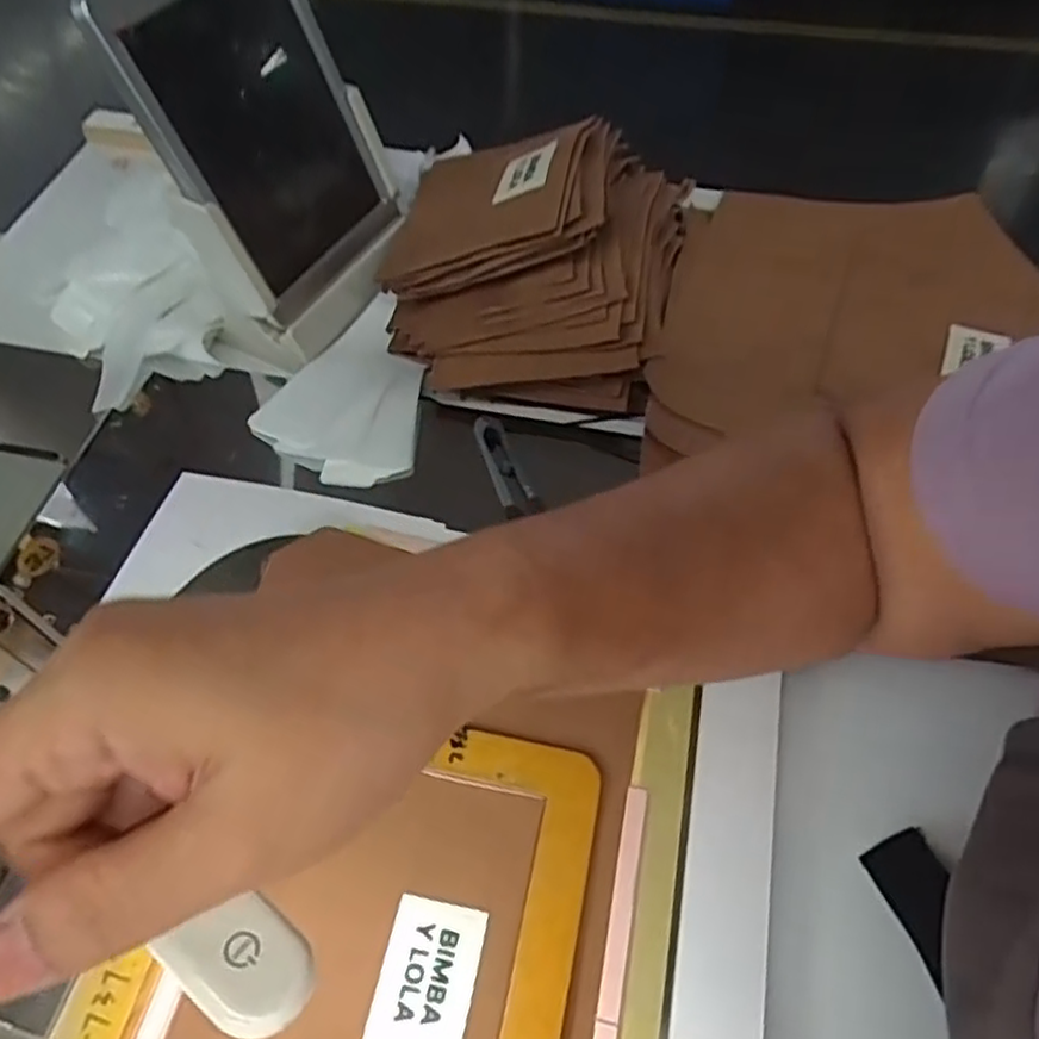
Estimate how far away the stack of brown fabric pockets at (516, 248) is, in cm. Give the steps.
Endpoints: (382, 265), (674, 265)
True span ≈ 21.1 cm
Span in pixels = 674 - 382 = 292 px
Focal length ≈ 790 px
Depth = focal length * true span / span in pixels = 790 * 21.1 / 292 = 57.1 cm
